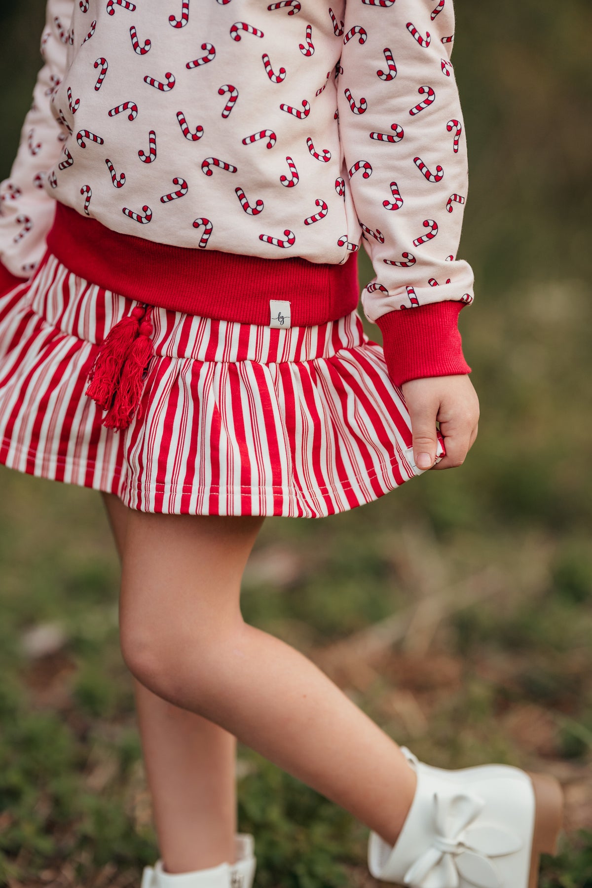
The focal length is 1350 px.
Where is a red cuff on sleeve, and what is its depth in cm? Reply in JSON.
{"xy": [424, 341], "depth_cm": 96.9}
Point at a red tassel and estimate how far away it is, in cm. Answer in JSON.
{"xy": [131, 381], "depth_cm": 97.0}
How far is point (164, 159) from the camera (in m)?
0.951
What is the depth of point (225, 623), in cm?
99.7
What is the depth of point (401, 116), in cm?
95.2
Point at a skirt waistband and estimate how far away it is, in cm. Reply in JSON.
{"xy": [182, 328], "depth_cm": 98.6}
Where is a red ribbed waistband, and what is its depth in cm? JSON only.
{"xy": [202, 275], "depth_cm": 97.7}
